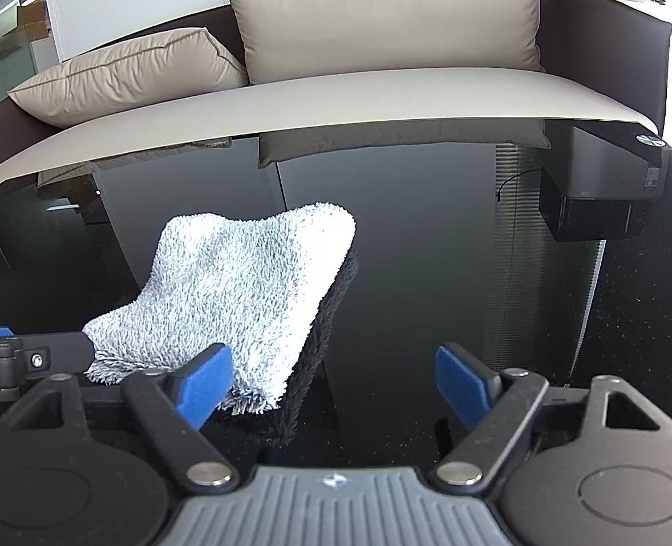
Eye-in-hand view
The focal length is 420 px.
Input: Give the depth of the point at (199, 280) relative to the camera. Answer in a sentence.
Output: The point at (199, 280) is at a depth of 23.6 centimetres.
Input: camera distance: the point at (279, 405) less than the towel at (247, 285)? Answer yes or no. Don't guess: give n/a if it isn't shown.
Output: Yes.
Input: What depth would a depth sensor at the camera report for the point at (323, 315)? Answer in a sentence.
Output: The distance from the camera to the point at (323, 315) is 23.5 centimetres.
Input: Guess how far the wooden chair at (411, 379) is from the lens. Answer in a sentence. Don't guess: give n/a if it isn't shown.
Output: n/a
